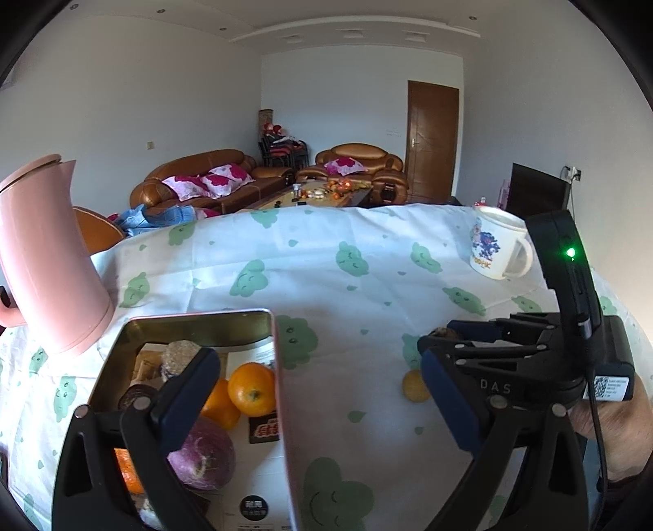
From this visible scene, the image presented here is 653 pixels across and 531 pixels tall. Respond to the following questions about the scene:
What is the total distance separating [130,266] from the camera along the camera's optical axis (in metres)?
0.298

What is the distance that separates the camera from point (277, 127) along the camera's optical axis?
3.628 meters

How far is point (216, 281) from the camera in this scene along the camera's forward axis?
0.315 metres

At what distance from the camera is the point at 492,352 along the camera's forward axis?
0.125 meters

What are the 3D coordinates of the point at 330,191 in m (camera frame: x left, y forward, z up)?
(-0.091, 2.001, 0.738)

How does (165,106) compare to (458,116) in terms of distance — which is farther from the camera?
(458,116)

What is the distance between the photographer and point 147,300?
0.917 feet

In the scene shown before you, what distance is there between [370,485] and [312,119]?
14.847 ft

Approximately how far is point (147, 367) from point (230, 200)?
2.350 metres

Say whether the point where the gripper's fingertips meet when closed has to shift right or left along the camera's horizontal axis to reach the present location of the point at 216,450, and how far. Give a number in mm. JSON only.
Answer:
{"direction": "left", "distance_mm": 55}

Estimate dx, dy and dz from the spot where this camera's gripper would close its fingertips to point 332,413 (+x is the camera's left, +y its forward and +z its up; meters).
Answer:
(-0.010, 0.038, -0.066)

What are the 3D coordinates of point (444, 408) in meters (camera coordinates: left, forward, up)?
(-0.047, 0.076, -0.048)

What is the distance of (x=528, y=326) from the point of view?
0.146 m

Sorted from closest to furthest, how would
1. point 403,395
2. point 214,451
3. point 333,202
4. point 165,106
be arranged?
point 214,451 → point 403,395 → point 333,202 → point 165,106

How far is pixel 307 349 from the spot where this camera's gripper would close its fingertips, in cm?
9.9

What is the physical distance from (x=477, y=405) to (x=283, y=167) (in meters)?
3.854

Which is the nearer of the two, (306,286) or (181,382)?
(181,382)

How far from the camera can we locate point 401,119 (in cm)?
328.7

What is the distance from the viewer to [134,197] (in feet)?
6.148

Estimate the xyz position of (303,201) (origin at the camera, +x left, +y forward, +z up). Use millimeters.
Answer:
(116, 1785, 580)

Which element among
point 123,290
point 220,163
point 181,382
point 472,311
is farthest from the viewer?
point 220,163

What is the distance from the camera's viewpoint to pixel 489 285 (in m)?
0.313

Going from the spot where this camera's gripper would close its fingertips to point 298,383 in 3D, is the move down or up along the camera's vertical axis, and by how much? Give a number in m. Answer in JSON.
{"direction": "down", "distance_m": 0.051}

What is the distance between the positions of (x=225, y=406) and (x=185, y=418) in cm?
8.3

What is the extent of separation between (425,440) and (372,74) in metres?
4.544

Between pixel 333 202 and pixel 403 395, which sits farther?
pixel 333 202

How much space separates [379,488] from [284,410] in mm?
84
